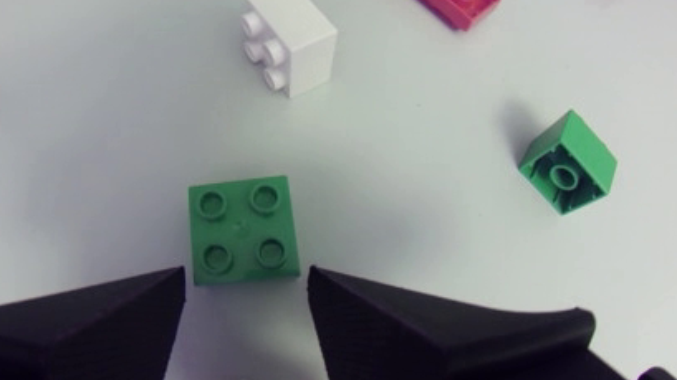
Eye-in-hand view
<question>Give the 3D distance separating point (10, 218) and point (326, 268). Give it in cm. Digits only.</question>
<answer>13.0</answer>
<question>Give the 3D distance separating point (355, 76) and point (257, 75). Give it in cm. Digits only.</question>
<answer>4.0</answer>
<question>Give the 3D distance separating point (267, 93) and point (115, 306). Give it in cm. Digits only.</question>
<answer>10.0</answer>
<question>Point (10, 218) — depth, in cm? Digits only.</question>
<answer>11.1</answer>
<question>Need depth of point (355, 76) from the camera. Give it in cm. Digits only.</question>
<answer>15.2</answer>
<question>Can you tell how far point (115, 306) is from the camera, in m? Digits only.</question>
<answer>0.070</answer>
